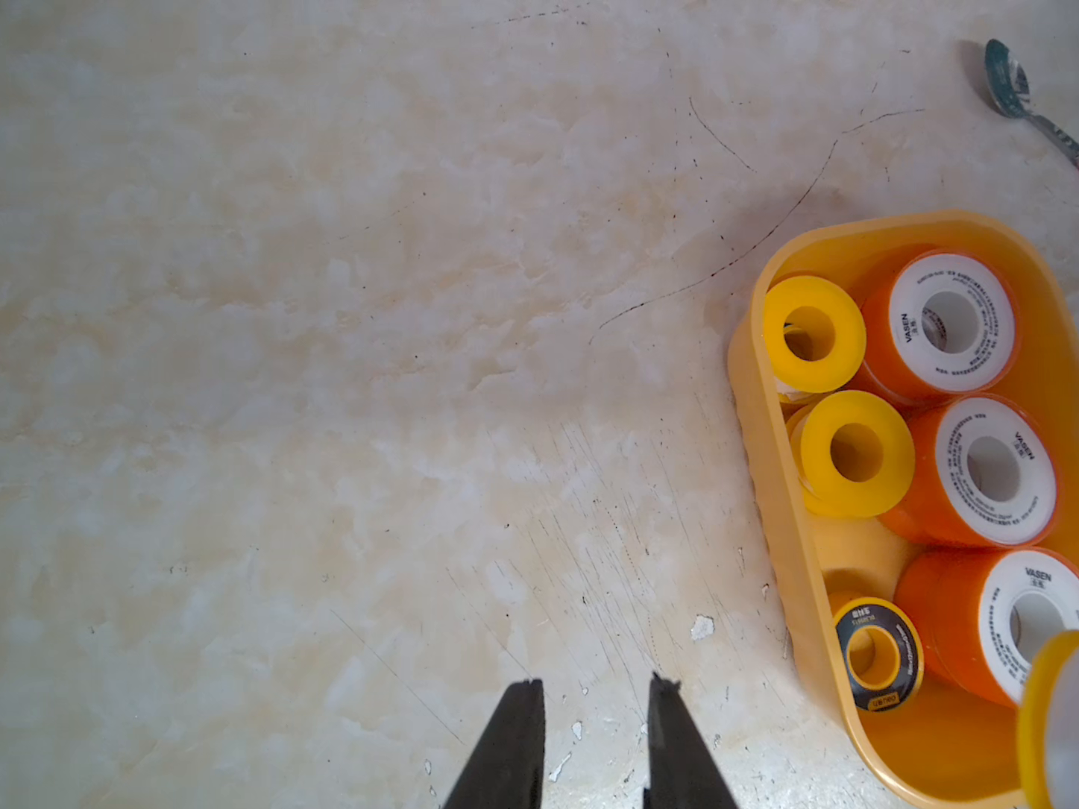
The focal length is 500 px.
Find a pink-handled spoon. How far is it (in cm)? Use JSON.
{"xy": [1008, 85], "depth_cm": 33.3}
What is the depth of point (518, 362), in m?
0.280
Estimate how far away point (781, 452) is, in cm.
21.9
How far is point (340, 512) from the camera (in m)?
0.258
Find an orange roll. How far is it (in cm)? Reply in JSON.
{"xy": [989, 604], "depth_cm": 22.6}
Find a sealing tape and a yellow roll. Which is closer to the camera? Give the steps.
Sealing tape: at (978, 498), depth ≈ 23.2 cm
Yellow roll: at (814, 330), depth ≈ 26.2 cm
Depths: 23.2 < 26.2
Closer to the camera: sealing tape
